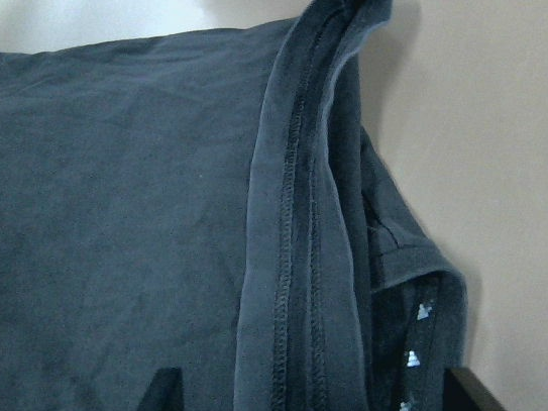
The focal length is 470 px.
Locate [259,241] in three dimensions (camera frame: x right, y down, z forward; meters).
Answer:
(-0.007, 0.018, 0.225)

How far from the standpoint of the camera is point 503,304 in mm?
196

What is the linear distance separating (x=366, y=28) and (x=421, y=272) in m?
0.144

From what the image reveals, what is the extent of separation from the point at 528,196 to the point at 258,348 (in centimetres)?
14.7

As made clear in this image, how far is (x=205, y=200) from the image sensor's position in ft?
0.832

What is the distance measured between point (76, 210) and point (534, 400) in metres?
0.239

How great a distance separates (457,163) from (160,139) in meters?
0.170

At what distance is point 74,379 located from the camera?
0.209 metres

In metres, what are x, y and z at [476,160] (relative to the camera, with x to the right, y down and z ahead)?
(0.105, -0.023, 0.241)

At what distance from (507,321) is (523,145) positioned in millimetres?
98

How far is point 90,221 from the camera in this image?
259 millimetres

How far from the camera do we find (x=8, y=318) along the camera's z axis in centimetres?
23.4

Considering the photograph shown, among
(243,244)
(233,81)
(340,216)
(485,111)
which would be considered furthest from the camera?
(233,81)

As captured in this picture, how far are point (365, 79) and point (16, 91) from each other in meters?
0.236

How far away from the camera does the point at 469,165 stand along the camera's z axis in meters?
0.240

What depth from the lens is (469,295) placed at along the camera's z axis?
20.1 centimetres

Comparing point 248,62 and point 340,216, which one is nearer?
point 340,216

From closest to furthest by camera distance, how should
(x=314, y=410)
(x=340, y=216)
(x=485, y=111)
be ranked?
1. (x=314, y=410)
2. (x=340, y=216)
3. (x=485, y=111)

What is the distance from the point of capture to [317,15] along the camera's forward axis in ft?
0.922

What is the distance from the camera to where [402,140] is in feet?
0.845

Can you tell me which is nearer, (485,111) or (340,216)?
(340,216)

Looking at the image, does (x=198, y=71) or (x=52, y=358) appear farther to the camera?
(x=198, y=71)

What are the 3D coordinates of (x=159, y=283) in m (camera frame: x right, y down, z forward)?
(-0.056, 0.038, 0.227)
